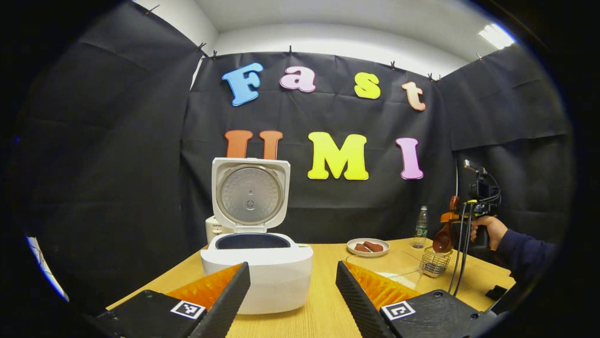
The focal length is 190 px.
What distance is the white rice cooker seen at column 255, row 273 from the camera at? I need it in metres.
0.260m
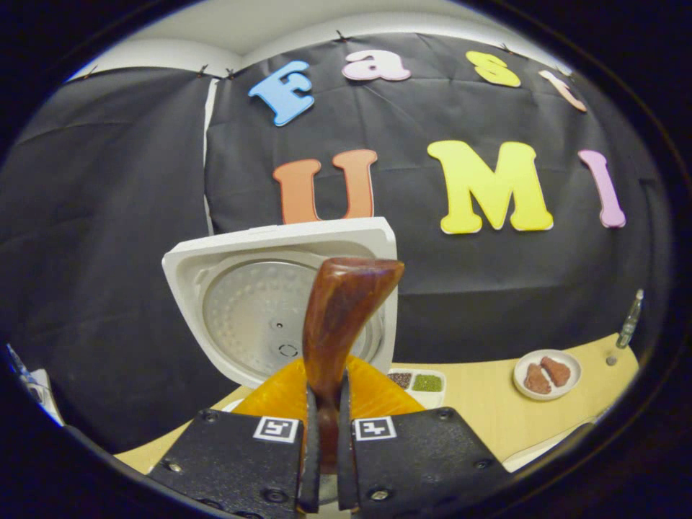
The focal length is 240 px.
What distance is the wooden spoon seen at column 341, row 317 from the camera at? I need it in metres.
0.079m
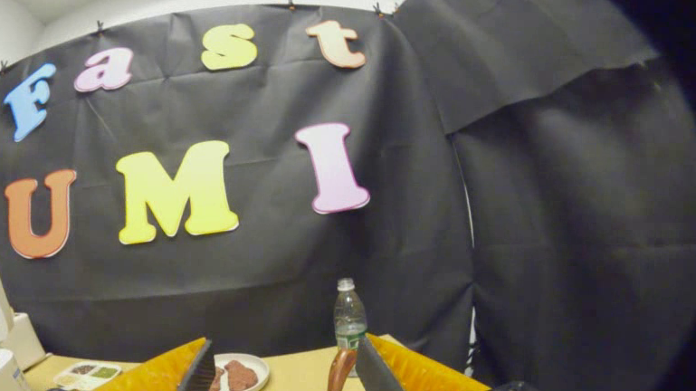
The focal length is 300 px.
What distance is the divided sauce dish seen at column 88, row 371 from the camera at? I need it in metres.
0.328m
